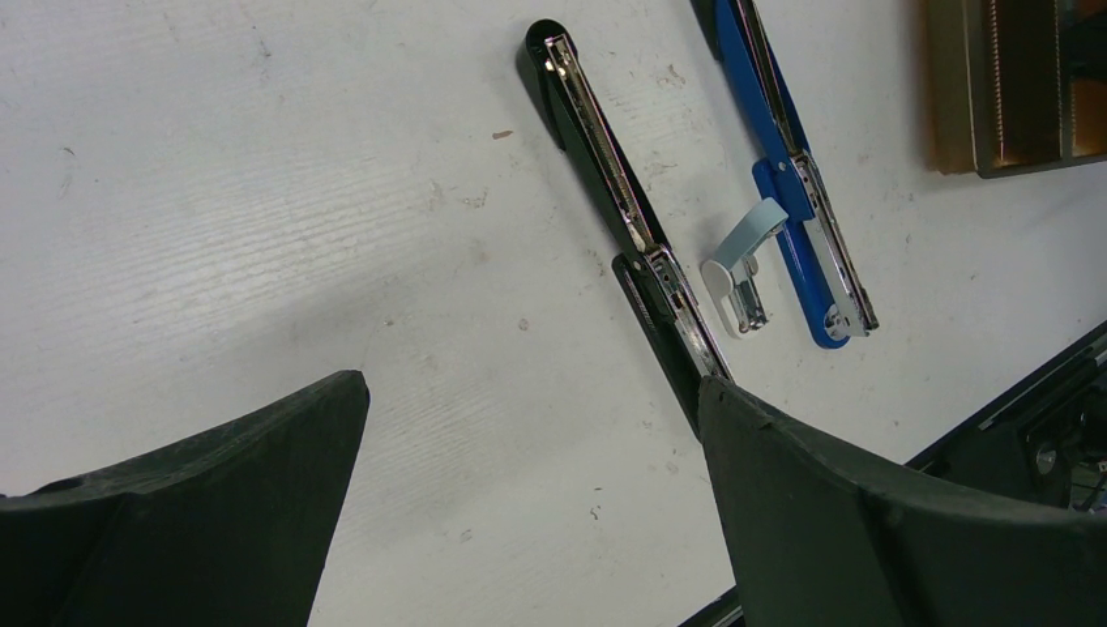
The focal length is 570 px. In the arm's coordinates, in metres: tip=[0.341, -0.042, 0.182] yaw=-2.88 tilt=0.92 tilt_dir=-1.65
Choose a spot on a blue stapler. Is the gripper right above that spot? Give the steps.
Blue stapler: at (832, 294)
Spot straight below the gripper: (418, 338)
Error right in the image ≈ 0.286 m
Error up in the image ≈ 0.025 m
Image right, in the arm's axes = (cos(yaw), sin(yaw)) = (cos(-2.88), sin(-2.88)) = (-0.966, -0.259)
Image up, in the arm's axes = (-sin(yaw), cos(yaw)) = (0.259, -0.966)
Move = error right * image right + error up * image up = 0.286 * (-0.966, -0.259) + 0.025 * (0.259, -0.966) = (-0.270, -0.098) m
New position = tip + move = (0.341, -0.042) + (-0.270, -0.098) = (0.071, -0.140) m
Length of the move = sqrt((-0.270)^2 + (-0.098)^2) = 0.287 m
Lined up (within 0.02 m)? 0.287 >= 0.02, so no
